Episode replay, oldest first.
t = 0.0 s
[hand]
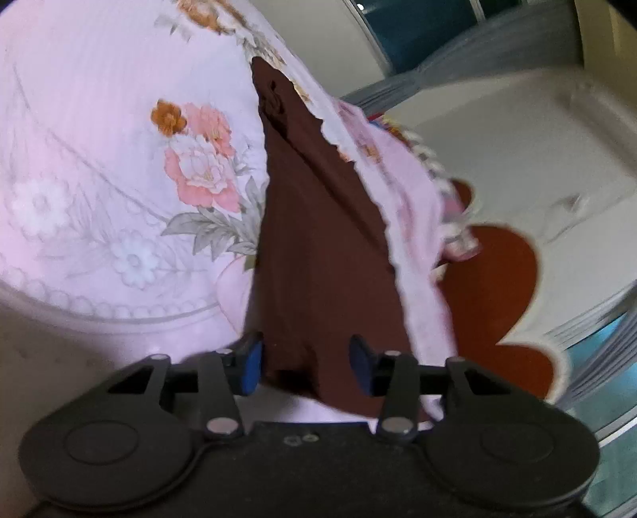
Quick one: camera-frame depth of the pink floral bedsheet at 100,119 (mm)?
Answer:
approximately 94 mm
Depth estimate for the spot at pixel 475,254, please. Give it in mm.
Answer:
approximately 1312 mm
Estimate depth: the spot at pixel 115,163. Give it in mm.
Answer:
approximately 97 mm
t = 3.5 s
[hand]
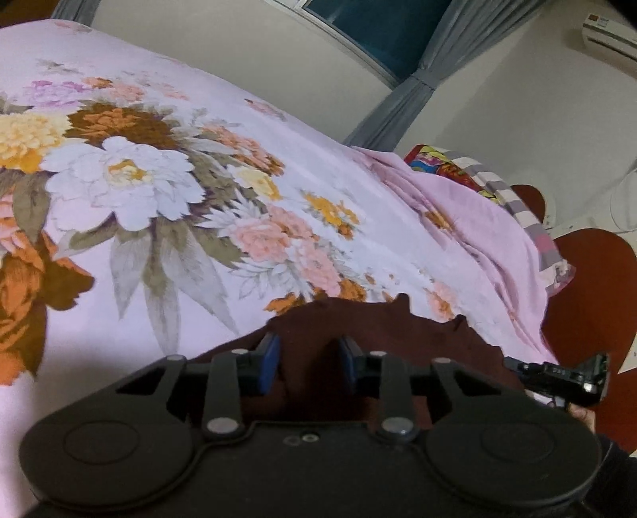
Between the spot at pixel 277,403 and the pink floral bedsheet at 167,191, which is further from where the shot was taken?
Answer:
the pink floral bedsheet at 167,191
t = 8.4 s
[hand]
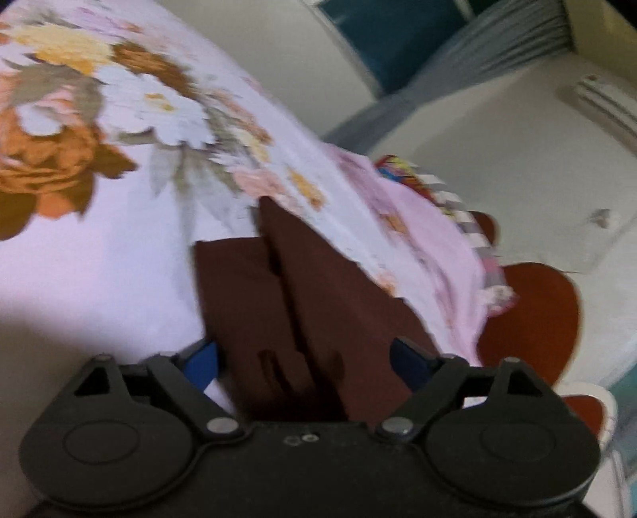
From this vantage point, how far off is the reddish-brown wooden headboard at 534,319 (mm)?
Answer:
approximately 992 mm
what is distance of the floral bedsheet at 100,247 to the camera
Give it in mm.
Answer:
approximately 99 mm
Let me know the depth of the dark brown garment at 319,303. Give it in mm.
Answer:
approximately 187 mm
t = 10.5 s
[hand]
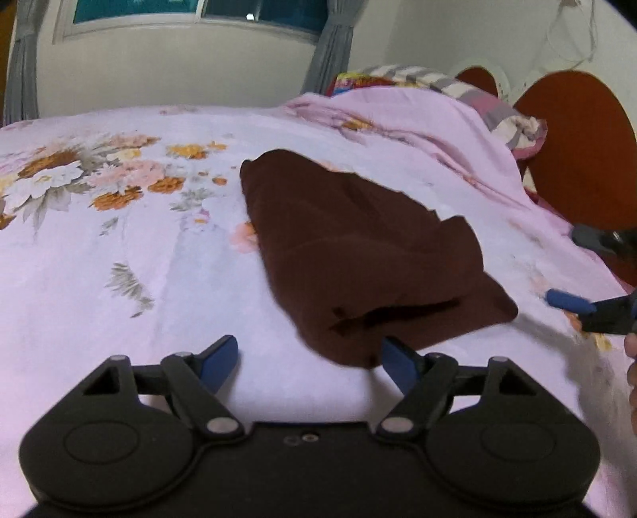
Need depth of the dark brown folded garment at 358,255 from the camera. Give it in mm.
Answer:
approximately 183 mm
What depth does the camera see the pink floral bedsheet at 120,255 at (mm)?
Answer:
approximately 209 mm
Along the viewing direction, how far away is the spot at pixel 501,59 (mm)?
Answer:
approximately 856 mm
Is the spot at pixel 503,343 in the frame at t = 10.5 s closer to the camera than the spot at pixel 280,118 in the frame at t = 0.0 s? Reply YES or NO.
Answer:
YES
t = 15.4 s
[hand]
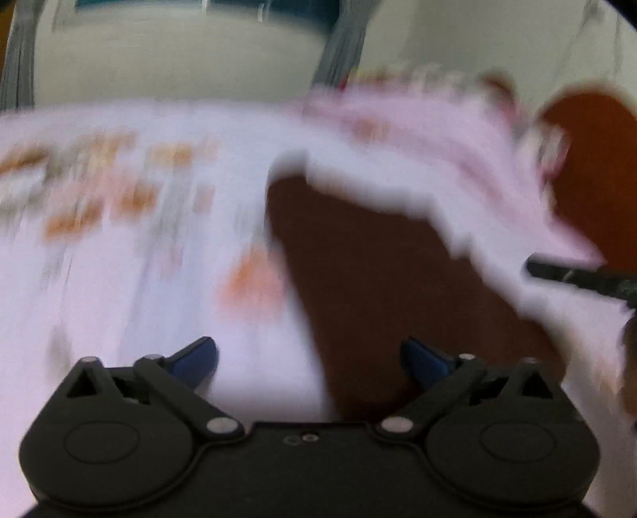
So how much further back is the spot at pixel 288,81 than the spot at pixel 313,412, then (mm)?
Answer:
approximately 1308 mm
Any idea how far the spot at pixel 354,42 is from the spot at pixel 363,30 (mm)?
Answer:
approximately 114 mm
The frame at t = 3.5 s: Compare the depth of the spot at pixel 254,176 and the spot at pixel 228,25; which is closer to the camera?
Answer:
the spot at pixel 254,176
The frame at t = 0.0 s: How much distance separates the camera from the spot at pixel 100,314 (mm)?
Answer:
approximately 74 mm
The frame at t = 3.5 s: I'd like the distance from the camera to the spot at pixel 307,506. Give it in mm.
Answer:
approximately 38 mm
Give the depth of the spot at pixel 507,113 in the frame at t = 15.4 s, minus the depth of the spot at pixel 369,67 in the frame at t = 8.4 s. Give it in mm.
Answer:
-837 mm
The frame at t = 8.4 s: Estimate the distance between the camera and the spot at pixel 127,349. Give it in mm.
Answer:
approximately 88 mm
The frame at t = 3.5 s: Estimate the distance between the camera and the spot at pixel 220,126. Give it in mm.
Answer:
approximately 362 mm
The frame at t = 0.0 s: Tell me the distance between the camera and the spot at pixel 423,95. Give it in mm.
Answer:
approximately 1824 mm
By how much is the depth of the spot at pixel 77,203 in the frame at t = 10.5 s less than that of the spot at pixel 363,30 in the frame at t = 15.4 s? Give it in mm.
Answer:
1018 mm
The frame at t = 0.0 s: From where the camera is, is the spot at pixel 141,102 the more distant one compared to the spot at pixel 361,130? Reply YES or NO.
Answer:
NO
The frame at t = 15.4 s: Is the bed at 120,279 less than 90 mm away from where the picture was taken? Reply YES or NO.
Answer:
NO
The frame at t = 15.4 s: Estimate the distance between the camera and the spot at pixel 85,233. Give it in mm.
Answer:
approximately 182 mm
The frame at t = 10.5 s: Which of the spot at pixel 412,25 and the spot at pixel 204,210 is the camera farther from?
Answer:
the spot at pixel 412,25
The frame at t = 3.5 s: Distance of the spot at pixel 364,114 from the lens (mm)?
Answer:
approximately 1540 mm
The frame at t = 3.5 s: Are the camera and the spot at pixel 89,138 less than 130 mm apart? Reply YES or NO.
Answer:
NO
